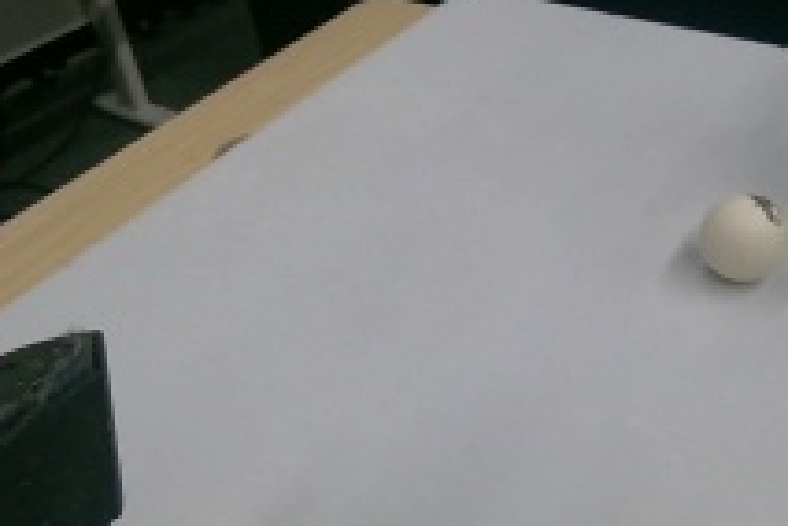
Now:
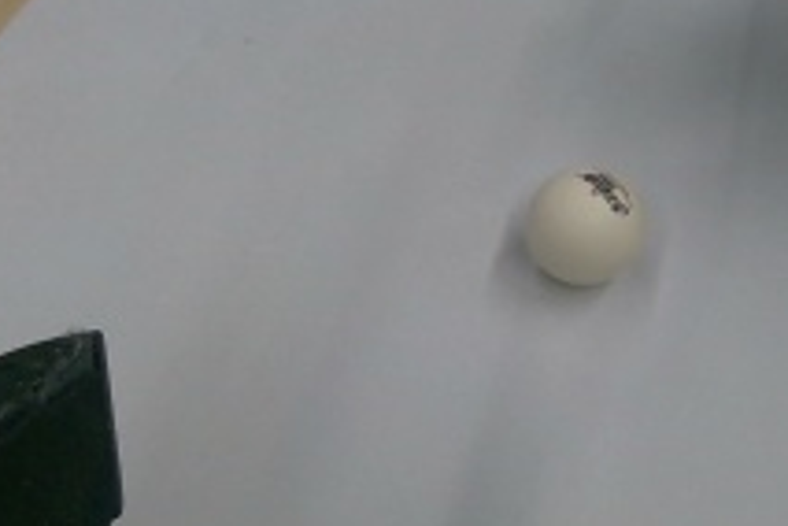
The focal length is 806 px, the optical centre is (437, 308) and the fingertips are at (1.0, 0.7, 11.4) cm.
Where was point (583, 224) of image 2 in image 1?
[743, 228]
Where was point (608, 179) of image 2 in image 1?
[769, 202]
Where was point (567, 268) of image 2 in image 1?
[726, 265]
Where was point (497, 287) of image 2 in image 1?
[667, 277]
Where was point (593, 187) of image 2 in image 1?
[757, 203]
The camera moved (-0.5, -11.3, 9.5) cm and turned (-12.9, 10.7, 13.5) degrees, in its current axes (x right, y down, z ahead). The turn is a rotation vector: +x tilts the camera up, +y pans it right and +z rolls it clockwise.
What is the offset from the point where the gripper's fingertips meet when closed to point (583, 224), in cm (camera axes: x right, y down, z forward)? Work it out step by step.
In image 1: (743, 228)
Lens distortion: small
Corrected for the turn = (743, 228) rotated by (12.9, -10.7, -13.5) degrees = (545, -6)
Shift in y = -6 - 224 = -230 px
Pixels from centre = -6 - 308 = -314 px
Depth = (focal length * move down - pixels from centre * move ahead) / shift = (806 * (-11.3) - (-314) * 9.5) / (-230) = (-9107.8 - (-2983)) / (-230) = -6124.8 / (-230) = 26.6 cm
Right of the camera = (x - centre x) * depth / focal length = (583 - 437) * 26.6 / 806 = 4.8 cm
Down from the camera = (y - centre y) * depth / focal length = (224 - 308) * 26.6 / 806 = -2.8 cm
From the fingertips = (right, down, depth) - fingertips = (4.8, -2.8, 26.6) - (1.0, 0.7, 11.4) = (3.8, -3.5, 15.2) cm
Between the fingers? no
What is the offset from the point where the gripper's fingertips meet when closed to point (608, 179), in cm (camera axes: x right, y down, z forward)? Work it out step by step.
In image 1: (769, 202)
Lens distortion: small
Corrected for the turn = (769, 202) rotated by (12.9, -10.7, -13.5) degrees = (565, -39)
Shift in y = -39 - 179 = -218 px
Pixels from centre = -39 - 308 = -347 px
Depth = (focal length * move down - pixels from centre * move ahead) / shift = (806 * (-11.3) - (-347) * 9.5) / (-218) = (-9107.8 - (-3296.5)) / (-218) = -5811.3 / (-218) = 26.7 cm
Right of the camera = (x - centre x) * depth / focal length = (608 - 437) * 26.7 / 806 = 5.7 cm
Down from the camera = (y - centre y) * depth / focal length = (179 - 308) * 26.7 / 806 = -4.3 cm
From the fingertips = (right, down, depth) - fingertips = (5.7, -4.3, 26.7) - (1.0, 0.7, 11.4) = (4.7, -5.0, 15.3) cm
Between the fingers? no
